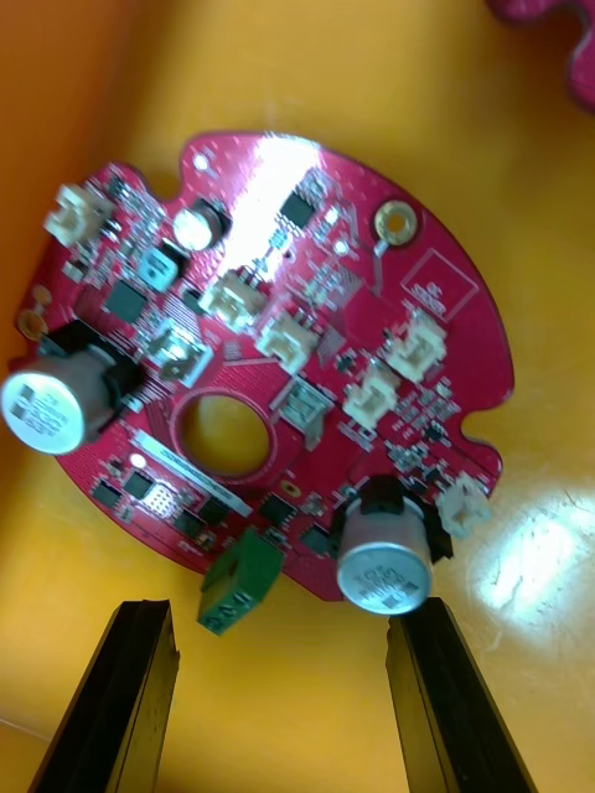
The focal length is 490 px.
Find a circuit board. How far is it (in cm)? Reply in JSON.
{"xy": [316, 252], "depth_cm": 7.7}
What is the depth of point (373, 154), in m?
0.085
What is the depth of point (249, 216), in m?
0.077
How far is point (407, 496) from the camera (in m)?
0.090
